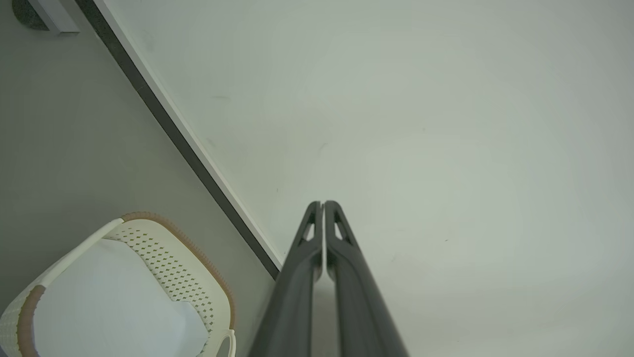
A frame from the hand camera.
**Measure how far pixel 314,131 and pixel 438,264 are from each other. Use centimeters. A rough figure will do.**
Around 57 cm, point to point.

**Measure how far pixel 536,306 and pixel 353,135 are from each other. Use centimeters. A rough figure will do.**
Around 89 cm, point to point.

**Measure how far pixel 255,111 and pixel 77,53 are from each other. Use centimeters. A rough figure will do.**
Around 38 cm, point to point.

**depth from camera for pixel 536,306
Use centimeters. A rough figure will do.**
It's 80 cm away.

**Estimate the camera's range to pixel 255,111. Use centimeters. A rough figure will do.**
59 cm or so.

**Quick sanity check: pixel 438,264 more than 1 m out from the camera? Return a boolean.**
false

